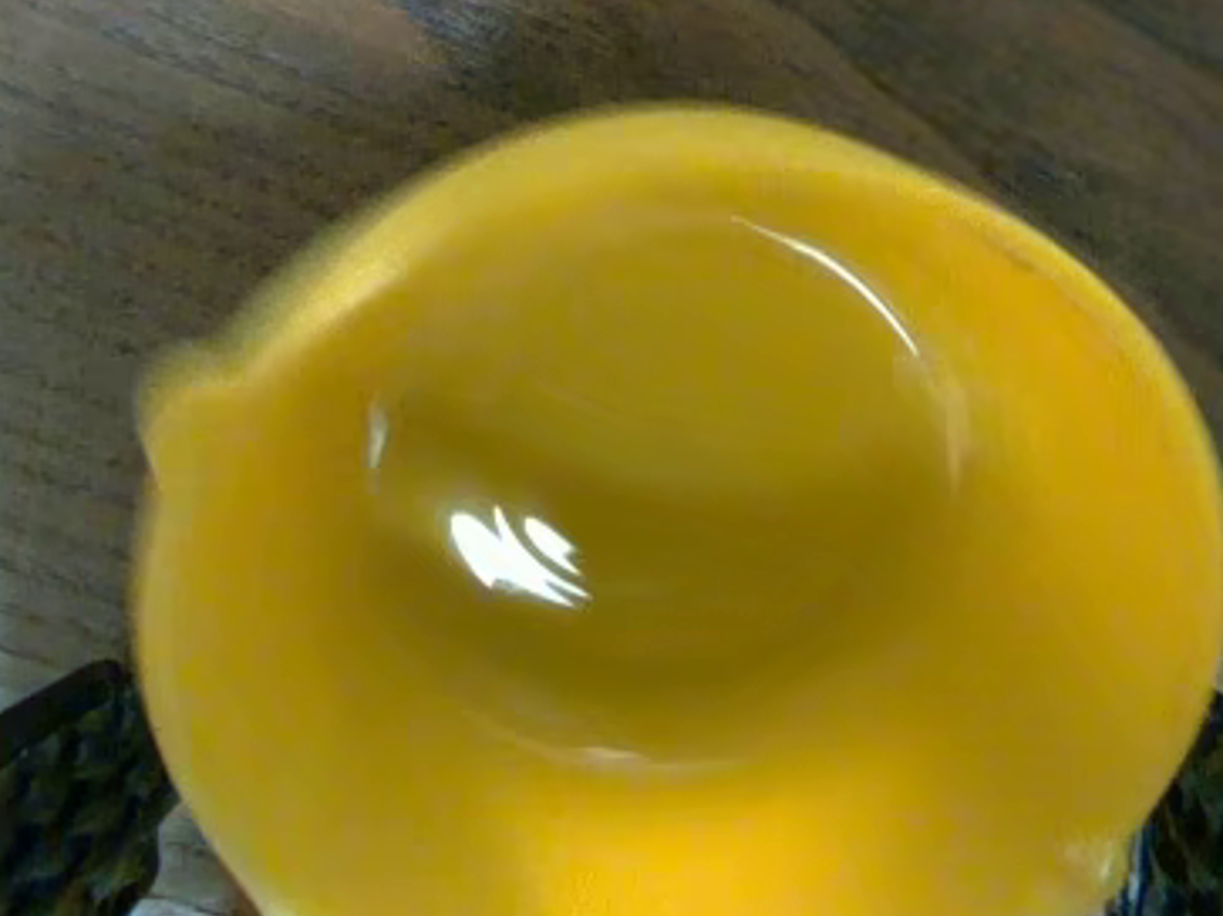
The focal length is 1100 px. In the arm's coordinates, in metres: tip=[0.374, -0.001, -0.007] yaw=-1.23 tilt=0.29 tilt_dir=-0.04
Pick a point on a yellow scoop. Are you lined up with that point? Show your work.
Yellow scoop: pixel (685, 547)
Going straight down, the gripper lands at: (621, 735)
Gap right in the picture ≈ 0.005 m
Gap up in the picture ≈ 0.018 m
Picture right, in the arm's axes = (cos(yaw), sin(yaw)) = (cos(-1.23), sin(-1.23)) = (0.334, -0.942)
Picture up, in the arm's axes = (-sin(yaw), cos(yaw)) = (0.942, 0.334)
Move = gap right * picture right + gap up * picture up = 0.005 * (0.334, -0.942) + 0.018 * (0.942, 0.334) = (0.019, 0.001) m
Target = tip + move = (0.374, -0.001) + (0.019, 0.001) = (0.393, 0.000) m
Length of the move = sqrt(0.019^2 + 0.001^2) = 0.019 m
Lined up (within 0.02 m)? 0.019 < 0.02, so yes
